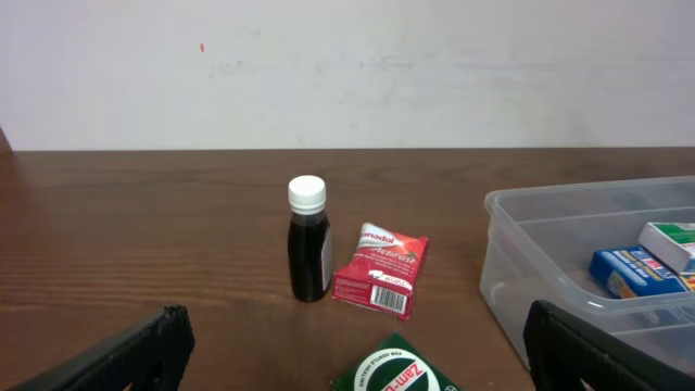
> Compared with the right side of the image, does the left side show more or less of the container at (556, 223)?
less
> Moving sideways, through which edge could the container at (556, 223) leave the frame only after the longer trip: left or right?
left
